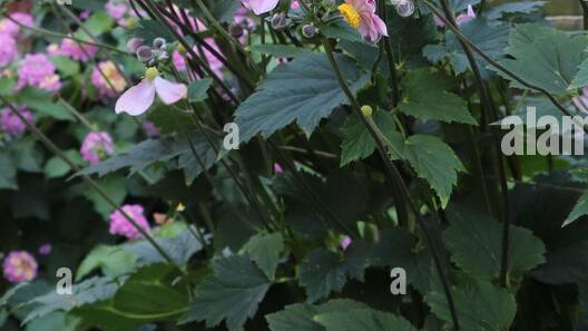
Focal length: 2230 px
The distance between the lens and the serrated leaf at <297, 95> is 121 cm.
The distance between the lens and point <23, 166> is 171 cm.
The serrated leaf at <297, 95> and point <391, 64> are 7 cm apart.
Along the camera's viewing axis, point <484, 253> is 126 cm out.
Measured from the camera, point <391, 64> is 125 cm away.
Point <363, 185> sits 130 cm from the camera.
